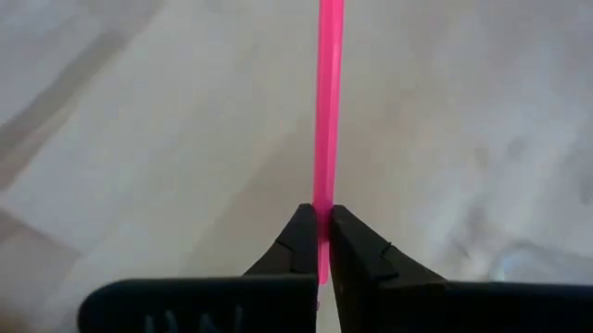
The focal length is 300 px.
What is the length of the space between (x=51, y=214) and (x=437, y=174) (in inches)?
9.28

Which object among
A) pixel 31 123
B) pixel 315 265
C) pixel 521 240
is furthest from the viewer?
pixel 521 240

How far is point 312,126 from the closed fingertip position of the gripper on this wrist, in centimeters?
8.8

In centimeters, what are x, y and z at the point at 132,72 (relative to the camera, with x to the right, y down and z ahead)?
(-8.8, -5.1, 15.7)

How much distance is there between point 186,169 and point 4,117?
0.289 feet

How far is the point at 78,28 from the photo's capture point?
14.8 centimetres

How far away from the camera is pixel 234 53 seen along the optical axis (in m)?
0.168

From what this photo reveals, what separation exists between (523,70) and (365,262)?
0.235m

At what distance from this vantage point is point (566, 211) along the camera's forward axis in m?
0.248

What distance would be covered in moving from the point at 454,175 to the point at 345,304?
0.560ft

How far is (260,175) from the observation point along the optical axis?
0.181 meters

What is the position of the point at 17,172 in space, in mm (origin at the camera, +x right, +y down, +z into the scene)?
(-142, 2, 149)

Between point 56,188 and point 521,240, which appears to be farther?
point 521,240

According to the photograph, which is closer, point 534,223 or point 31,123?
point 31,123

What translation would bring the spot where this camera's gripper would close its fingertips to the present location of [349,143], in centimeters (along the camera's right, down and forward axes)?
(2.2, -3.5, 8.3)

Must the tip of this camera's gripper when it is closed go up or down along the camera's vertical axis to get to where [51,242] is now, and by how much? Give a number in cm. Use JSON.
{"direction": "down", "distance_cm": 2.0}

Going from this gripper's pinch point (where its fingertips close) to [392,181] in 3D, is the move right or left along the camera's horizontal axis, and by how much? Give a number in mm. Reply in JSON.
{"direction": "right", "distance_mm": 53}

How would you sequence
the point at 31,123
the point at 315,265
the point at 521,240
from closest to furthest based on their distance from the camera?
the point at 315,265 < the point at 31,123 < the point at 521,240

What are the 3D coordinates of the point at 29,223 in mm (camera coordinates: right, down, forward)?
(-140, 28, 153)

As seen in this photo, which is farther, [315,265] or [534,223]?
[534,223]

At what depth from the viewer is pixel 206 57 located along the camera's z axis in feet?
0.541

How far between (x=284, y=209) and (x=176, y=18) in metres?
0.123

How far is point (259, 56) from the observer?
0.172m

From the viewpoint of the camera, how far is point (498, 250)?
23.5cm

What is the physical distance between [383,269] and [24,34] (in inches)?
7.51

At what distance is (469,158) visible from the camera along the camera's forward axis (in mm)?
217

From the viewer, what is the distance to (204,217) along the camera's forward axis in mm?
175
